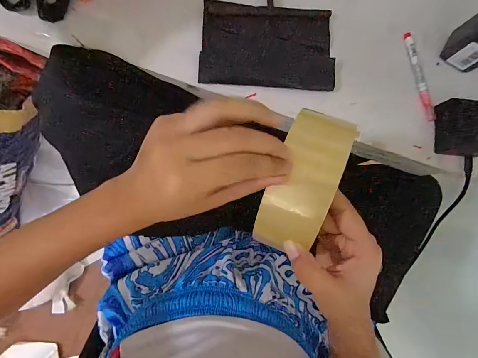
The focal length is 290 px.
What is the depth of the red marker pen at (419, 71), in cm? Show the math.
Opposite edges: (405, 32), (432, 121)
True size parallel to the image plane ≈ 14.1 cm
Size in the image = √((432 - 405)² + (121 - 32)²) = 93 px
Depth = focal length × true size / size in the image = 290 × 14.1 / 93 = 44.0 cm
